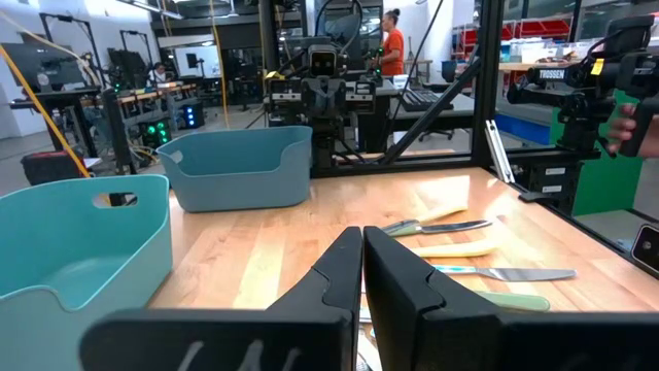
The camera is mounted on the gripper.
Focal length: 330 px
Where would you grab the yellow handle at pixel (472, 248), its right or left side, to pull it out toward the nearest side edge of the image? right
From the camera's perspective, should a hand pushing the silver blade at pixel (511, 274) sideways away from the gripper start on its left or right side? left
